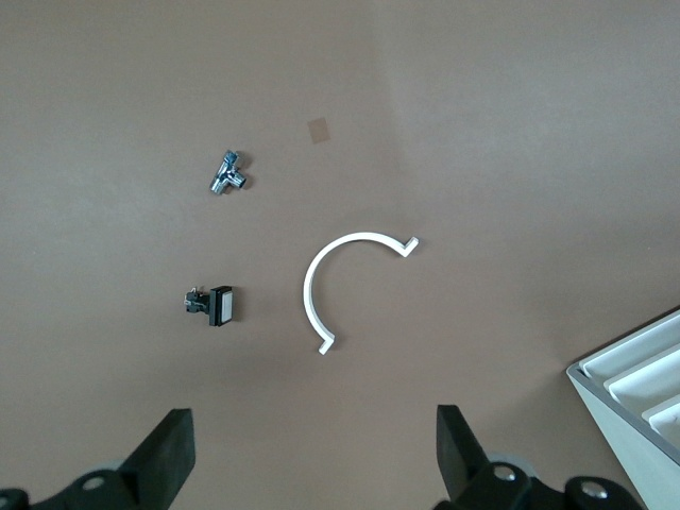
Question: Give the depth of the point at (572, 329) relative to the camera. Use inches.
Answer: I'd estimate 22 in.

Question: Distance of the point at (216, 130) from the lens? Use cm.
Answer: Estimated at 54 cm.

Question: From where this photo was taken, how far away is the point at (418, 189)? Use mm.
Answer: The camera is 538 mm from the point at (418, 189).

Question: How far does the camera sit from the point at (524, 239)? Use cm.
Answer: It's 54 cm away.

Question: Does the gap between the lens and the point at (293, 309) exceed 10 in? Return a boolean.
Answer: True

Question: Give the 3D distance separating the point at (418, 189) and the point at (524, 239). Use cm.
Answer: Just about 15 cm.

